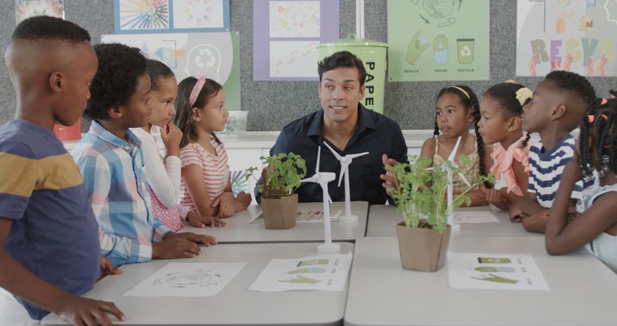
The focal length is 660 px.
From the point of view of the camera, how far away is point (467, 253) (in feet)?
4.50

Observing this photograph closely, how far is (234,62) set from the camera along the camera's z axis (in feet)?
10.3

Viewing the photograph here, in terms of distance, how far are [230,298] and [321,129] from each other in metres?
1.28

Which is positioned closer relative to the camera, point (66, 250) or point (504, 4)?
point (66, 250)

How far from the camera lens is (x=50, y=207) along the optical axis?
3.66 feet

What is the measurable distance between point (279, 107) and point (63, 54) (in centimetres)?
206

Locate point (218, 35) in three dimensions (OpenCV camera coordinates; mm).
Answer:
(-427, -604, 3138)

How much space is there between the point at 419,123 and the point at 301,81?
594 mm

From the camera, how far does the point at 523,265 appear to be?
1263 mm

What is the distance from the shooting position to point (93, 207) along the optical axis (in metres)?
1.33

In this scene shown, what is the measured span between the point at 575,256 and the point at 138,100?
3.17 feet

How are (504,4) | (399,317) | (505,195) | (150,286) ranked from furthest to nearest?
(504,4)
(505,195)
(150,286)
(399,317)

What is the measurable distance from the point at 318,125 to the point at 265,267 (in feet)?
3.51

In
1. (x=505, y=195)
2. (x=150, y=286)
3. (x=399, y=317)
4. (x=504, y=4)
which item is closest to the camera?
(x=399, y=317)

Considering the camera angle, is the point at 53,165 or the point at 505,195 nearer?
the point at 53,165

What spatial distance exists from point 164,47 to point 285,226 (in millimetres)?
1743

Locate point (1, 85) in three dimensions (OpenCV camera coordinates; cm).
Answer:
(-151, -38, 330)

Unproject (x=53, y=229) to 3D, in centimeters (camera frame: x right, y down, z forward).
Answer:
(-43, 11, 113)

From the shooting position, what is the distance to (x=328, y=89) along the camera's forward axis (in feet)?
7.44

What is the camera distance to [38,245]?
112 centimetres

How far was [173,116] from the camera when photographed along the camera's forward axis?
2.06m

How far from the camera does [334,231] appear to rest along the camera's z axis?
5.51 feet

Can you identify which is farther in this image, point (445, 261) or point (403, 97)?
point (403, 97)
